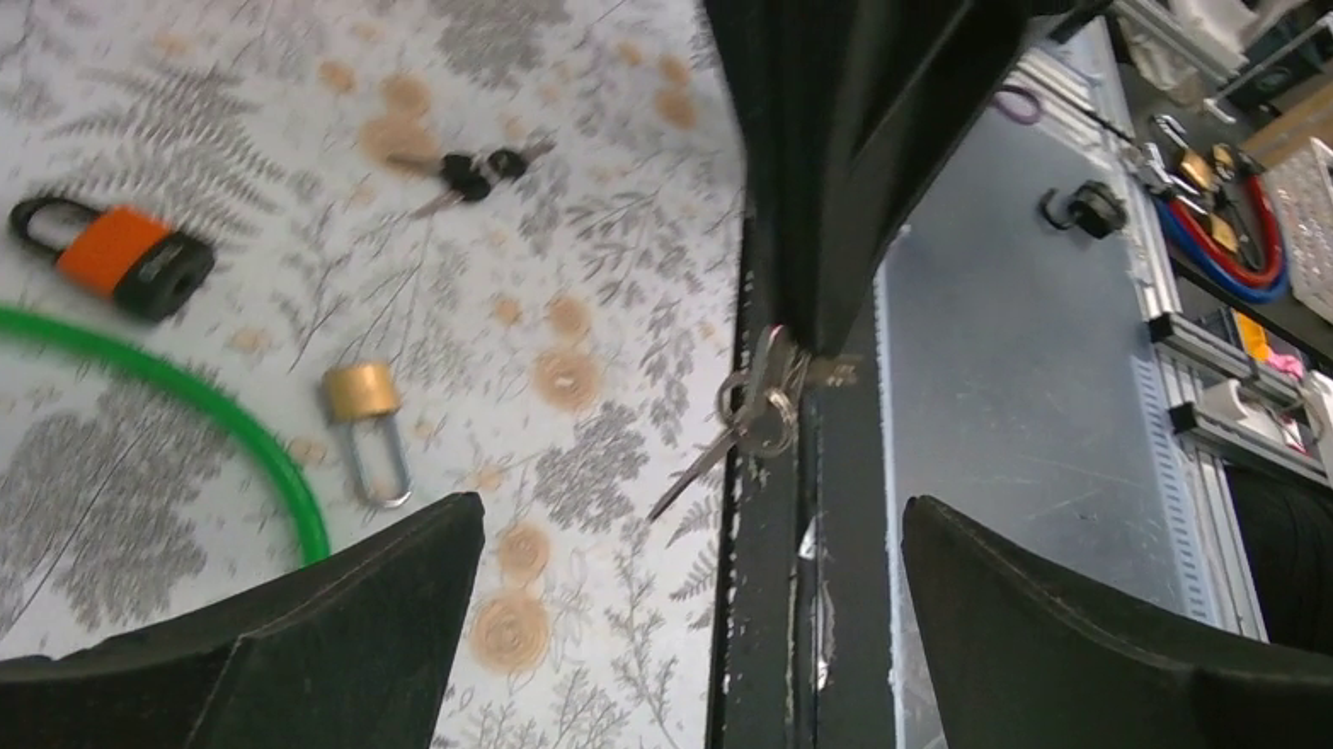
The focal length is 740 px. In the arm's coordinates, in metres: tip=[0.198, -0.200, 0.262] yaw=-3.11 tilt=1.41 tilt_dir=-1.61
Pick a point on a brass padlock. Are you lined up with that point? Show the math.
Brass padlock: at (361, 392)
Where the gripper would land if lowered straight down: (467, 692)
Error right in the image ~ -0.078 m
Error up in the image ~ 0.130 m
Image right, in the arm's axes = (cos(yaw), sin(yaw)) = (cos(-3.11), sin(-3.11)) = (-1.000, -0.032)
Image up, in the arm's axes = (-sin(yaw), cos(yaw)) = (0.032, -1.000)
Move = error right * image right + error up * image up = -0.078 * (-1.000, -0.032) + 0.130 * (0.032, -1.000) = (0.082, -0.128) m
Target = tip + move = (0.198, -0.200) + (0.082, -0.128) = (0.280, -0.328) m
Length of the move = sqrt(0.082**2 + (-0.128)**2) = 0.152 m
Lined up (within 0.02 m)? 0.152 >= 0.02, so no
